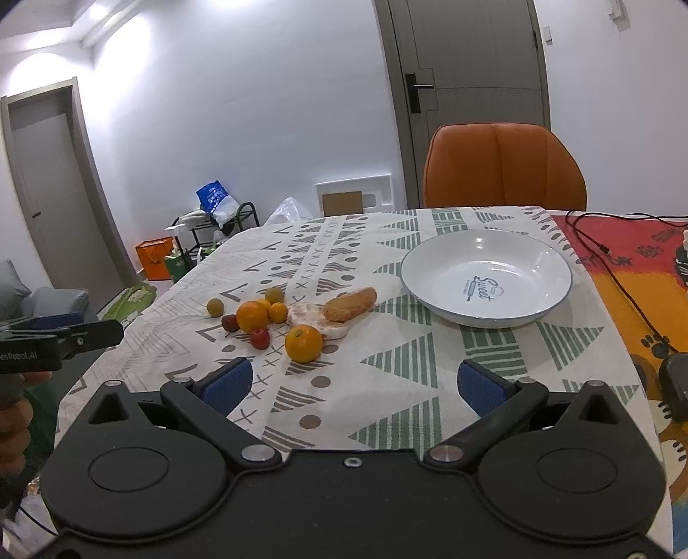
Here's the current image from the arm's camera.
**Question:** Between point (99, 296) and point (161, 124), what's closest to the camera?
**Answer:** point (161, 124)

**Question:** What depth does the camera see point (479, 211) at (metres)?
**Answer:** 0.60

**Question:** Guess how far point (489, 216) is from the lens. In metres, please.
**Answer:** 0.57

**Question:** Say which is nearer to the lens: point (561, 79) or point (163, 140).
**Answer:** point (561, 79)

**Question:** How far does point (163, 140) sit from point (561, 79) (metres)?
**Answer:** 2.60

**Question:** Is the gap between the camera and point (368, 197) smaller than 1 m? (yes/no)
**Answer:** No.

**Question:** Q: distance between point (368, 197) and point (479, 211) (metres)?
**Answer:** 1.34

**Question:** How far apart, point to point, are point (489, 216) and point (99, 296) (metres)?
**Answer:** 2.95

